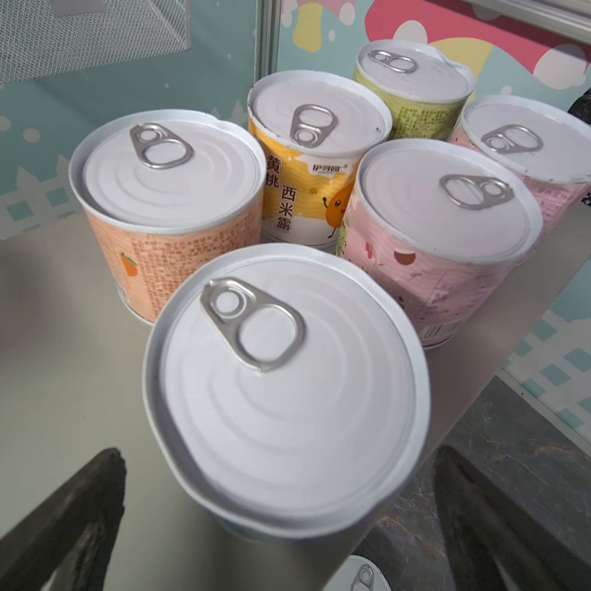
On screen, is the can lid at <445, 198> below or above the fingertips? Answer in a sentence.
The can lid at <445, 198> appears above the fingertips in the photo.
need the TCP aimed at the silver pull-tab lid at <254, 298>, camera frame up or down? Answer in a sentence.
For pointing at the silver pull-tab lid at <254, 298>, the required shift in the wrist image is up.
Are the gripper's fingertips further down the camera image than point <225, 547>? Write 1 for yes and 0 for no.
0.
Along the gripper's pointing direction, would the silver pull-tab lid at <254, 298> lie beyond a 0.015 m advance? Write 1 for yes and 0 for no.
1
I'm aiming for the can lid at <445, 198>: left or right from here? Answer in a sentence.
With respect to the fingers, the can lid at <445, 198> is located on the right.
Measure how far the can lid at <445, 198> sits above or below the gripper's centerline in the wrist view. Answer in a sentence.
The vertical component of the can lid at <445, 198>'s offset from the gripper axis, in the wrist image, is 0.054 m up.
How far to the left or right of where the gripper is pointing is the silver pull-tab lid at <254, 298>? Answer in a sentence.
Seen from the wrist camera, the silver pull-tab lid at <254, 298> is offset from the fingertips by 0.006 m to the left.
